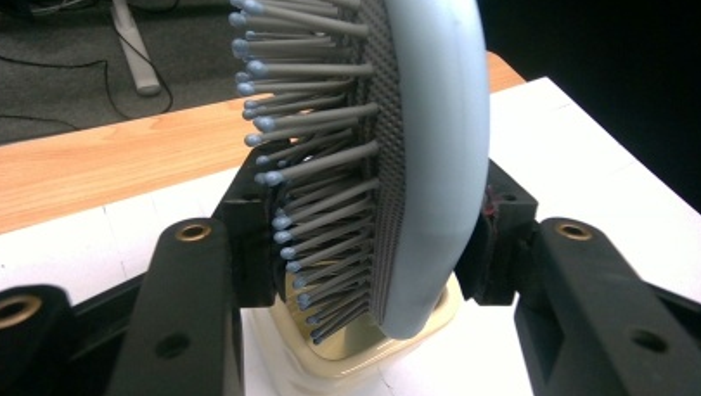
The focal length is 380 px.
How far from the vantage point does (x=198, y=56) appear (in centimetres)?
141.4

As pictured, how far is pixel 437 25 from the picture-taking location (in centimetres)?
6.0

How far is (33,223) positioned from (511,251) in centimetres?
32.4

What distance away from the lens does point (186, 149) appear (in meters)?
0.335

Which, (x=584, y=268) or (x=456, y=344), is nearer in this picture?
(x=584, y=268)

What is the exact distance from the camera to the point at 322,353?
0.468ft

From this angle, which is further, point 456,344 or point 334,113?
point 456,344

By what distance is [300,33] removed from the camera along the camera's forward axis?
0.272 ft

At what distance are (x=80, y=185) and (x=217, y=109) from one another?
0.137 metres

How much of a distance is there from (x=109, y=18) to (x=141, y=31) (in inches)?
5.43

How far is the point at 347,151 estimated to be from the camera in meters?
0.079

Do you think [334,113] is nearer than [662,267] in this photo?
Yes

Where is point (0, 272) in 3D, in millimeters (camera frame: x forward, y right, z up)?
(230, -219, -47)

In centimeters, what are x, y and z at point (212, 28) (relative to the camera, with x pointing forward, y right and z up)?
(152.6, -57.0, 69.8)

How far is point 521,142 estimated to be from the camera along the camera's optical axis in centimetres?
41.0

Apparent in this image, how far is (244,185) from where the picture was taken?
0.087 metres

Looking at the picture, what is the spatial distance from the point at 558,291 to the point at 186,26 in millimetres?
1746
